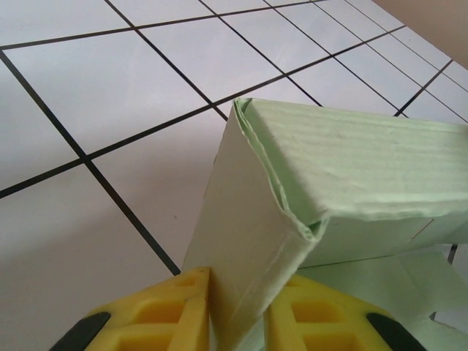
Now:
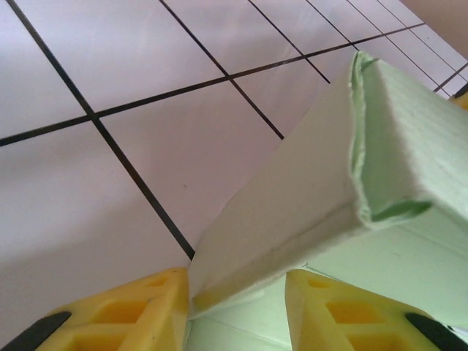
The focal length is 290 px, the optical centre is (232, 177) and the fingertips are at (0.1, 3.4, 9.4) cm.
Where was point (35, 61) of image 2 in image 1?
[27, 109]
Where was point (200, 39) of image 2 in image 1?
[183, 71]
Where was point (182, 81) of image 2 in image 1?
[168, 114]
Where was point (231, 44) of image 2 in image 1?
[213, 73]
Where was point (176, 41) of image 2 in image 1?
[161, 77]
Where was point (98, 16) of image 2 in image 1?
[85, 60]
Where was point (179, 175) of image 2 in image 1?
[168, 207]
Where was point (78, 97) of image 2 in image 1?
[70, 141]
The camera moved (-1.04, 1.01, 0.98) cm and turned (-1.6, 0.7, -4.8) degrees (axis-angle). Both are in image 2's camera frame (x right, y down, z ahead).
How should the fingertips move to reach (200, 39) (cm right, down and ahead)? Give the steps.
Same point in image 1: (183, 71)
Lens distortion: small
Corrected for the turn = (183, 71) rotated by (1.6, -0.7, 4.8) degrees = (188, 58)
Shift in y = 58 − 39 = 19 px
Pixels from centre = 58 − 177 = -119 px
Depth = (focal length × move down − pixels from centre × move ahead) ÷ shift = (290 × 1.01 − (-119) × 0.98) ÷ 19 = (292.9 − (-116.62)) ÷ 19 = 409.52 ÷ 19 = 21.6 cm
Right of the camera = (x − centre x) × depth ÷ focal length = (200 − 232) × 21.6 ÷ 290 = -2.4 cm
Down from the camera = (y − centre y) × depth ÷ focal length = (39 − 177) × 21.6 ÷ 290 = -10.3 cm
Offset = (right, down, depth) − fingertips = (-2.4, -10.3, 21.6) − (0.1, 3.4, 9.4) = (-2.5, -13.7, 12.2) cm
Between the fingers? no
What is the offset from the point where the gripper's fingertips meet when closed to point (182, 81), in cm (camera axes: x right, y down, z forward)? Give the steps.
Same point in image 1: (168, 114)
Lens distortion: small
Corrected for the turn = (168, 114) rotated by (1.6, -0.7, 4.8) degrees = (170, 100)
Shift in y = 100 − 81 = 19 px
Pixels from centre = 100 − 177 = -77 px
Depth = (focal length × move down − pixels from centre × move ahead) ÷ shift = (290 × 1.01 − (-77) × 0.98) ÷ 19 = (292.9 − (-75.46)) ÷ 19 = 368.36 ÷ 19 = 19.4 cm
Right of the camera = (x − centre x) × depth ÷ focal length = (182 − 232) × 19.4 ÷ 290 = -3.3 cm
Down from the camera = (y − centre y) × depth ÷ focal length = (81 − 177) × 19.4 ÷ 290 = -6.4 cm
Offset = (right, down, depth) − fingertips = (-3.3, -6.4, 19.4) − (0.1, 3.4, 9.4) = (-3.4, -9.8, 10.0) cm
Between the fingers? no
